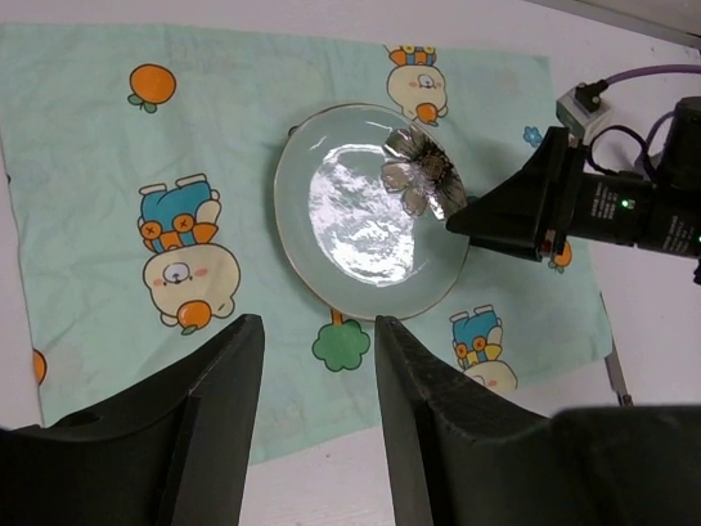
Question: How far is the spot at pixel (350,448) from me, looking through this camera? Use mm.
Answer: The spot at pixel (350,448) has a depth from the camera of 422 mm.

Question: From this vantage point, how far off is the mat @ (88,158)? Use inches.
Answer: The estimated depth of the mat @ (88,158) from the camera is 14.4 in.

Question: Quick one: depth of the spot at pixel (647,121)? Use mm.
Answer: The estimated depth of the spot at pixel (647,121) from the camera is 680 mm.

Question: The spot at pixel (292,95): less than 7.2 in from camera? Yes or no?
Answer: no

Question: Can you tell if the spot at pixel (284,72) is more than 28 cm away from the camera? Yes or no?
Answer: yes

